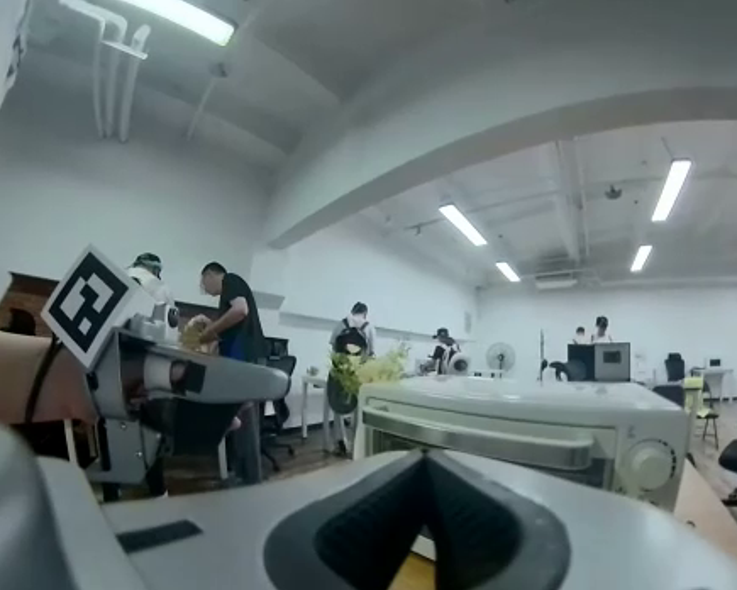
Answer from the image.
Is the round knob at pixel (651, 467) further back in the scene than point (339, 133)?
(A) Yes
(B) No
B
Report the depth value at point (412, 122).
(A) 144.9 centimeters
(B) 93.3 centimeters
A
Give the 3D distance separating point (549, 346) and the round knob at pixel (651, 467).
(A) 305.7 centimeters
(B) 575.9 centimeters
B
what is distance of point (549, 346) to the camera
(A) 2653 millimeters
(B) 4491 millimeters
B
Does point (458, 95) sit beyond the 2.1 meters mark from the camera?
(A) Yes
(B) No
B
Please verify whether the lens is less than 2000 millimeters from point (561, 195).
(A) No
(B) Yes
A
